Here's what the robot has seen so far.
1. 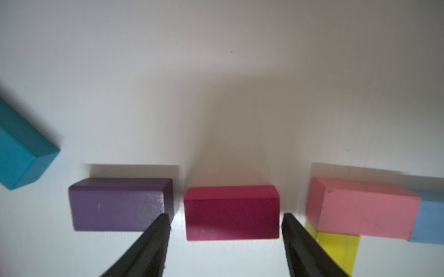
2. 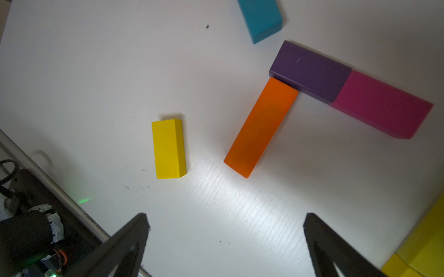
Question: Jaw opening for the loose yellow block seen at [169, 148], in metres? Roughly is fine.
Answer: Close to 0.03 m.

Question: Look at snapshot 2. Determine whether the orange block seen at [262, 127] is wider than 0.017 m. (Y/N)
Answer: Y

